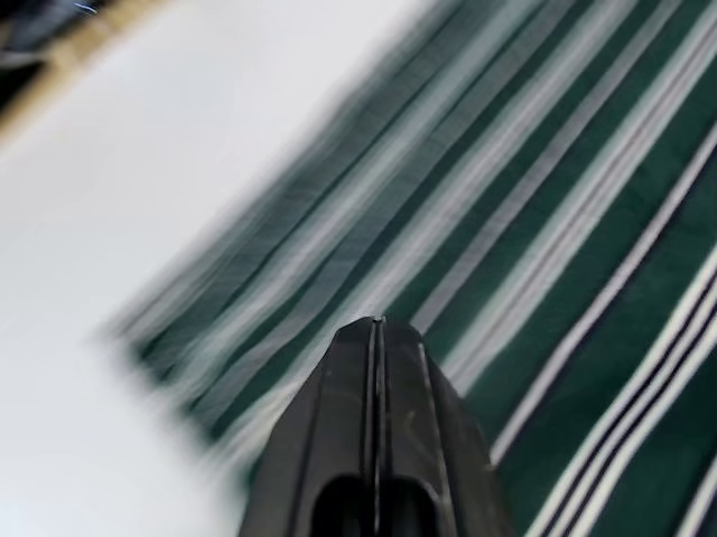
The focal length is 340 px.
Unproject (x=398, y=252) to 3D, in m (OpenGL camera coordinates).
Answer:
(0.016, 0.020, -0.173)

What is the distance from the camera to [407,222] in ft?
0.589

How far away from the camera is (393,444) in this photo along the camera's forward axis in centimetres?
5.7

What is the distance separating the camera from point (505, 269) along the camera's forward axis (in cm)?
15.7

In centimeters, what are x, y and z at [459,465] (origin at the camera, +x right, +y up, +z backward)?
(1.5, -2.8, -5.5)

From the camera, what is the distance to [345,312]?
166 mm

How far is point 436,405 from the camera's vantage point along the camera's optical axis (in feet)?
0.205

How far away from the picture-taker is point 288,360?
0.162 metres

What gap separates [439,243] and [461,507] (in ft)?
0.441

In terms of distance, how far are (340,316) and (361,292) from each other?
1.6 centimetres

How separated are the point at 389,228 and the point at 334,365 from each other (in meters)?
0.121

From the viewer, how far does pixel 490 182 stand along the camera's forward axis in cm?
17.8

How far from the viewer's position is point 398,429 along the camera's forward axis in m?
0.059

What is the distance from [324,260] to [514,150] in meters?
0.118

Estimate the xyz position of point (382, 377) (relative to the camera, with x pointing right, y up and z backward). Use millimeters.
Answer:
(3, -17, -67)

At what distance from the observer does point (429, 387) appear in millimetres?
66

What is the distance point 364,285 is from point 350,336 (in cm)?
9.2
